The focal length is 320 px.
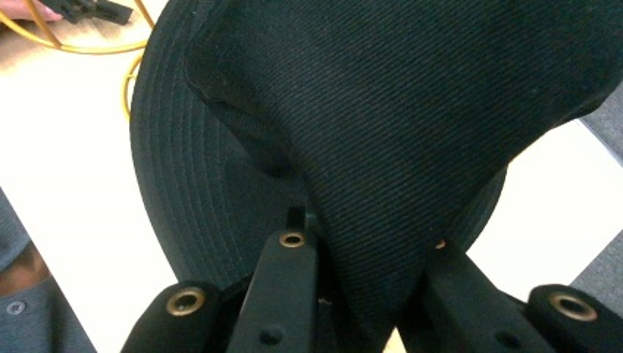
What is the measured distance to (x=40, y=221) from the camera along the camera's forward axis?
1.135 ft

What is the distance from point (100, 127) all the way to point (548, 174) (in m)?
0.55

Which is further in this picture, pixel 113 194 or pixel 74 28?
pixel 74 28

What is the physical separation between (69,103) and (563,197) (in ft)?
2.02

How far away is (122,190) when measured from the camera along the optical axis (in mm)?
360

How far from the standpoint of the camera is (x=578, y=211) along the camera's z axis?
39.1cm

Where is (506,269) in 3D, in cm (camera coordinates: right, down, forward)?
(22.4, 10.8, 36.4)

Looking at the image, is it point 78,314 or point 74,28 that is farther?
point 74,28

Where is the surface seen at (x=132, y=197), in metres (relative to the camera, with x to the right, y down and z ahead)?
(-0.201, 0.024, 0.359)

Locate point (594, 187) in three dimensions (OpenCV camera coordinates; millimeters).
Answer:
(359, 14, 401)

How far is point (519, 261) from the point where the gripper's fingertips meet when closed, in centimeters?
35.8

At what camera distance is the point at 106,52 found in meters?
0.40

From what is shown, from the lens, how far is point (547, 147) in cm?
41.2

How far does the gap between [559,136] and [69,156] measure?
0.61 metres

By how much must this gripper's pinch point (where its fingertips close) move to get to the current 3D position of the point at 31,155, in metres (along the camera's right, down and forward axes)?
(-0.330, -0.031, 0.252)

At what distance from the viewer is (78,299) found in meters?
0.33

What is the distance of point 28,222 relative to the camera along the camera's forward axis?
344 millimetres

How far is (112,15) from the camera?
385 millimetres

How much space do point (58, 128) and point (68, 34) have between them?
0.13 m

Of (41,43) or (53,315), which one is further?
(41,43)

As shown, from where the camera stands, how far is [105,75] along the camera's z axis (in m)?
0.39

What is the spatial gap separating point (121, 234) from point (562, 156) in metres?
0.54

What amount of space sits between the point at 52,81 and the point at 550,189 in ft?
2.07

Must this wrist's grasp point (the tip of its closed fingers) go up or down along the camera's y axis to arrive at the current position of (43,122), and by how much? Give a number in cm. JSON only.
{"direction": "up", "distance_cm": 7.0}

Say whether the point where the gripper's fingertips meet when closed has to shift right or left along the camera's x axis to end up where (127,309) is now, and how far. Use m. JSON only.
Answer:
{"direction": "left", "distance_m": 0.200}
